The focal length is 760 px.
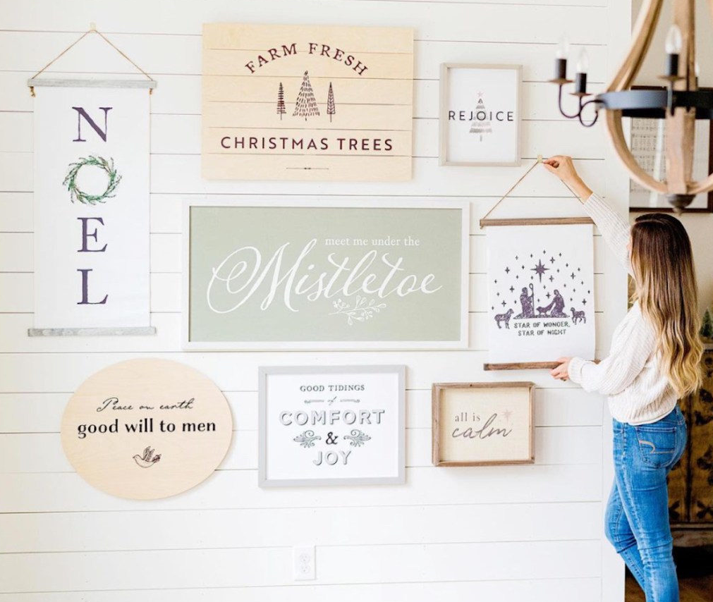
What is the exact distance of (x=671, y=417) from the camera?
6.94ft

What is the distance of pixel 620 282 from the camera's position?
2321 millimetres

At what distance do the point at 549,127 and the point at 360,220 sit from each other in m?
0.64

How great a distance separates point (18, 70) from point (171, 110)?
44cm

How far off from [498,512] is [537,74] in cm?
132

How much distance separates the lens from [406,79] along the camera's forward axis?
2221mm

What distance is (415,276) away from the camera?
226 cm

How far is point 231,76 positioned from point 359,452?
1.16 metres

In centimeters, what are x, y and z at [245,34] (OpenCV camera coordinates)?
(-32, -76, 218)

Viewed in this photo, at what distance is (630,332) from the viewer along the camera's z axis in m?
2.06

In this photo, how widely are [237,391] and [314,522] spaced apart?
46cm

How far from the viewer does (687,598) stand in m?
2.96

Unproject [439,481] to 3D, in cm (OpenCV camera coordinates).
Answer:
(25, 55, 230)

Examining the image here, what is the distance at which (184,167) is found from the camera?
7.26 feet

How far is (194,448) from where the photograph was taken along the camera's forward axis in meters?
2.23

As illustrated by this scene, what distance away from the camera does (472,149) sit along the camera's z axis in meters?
2.25

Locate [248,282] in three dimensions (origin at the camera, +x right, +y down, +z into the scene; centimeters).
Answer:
(-32, -5, 223)

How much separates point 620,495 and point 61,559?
1.63 metres
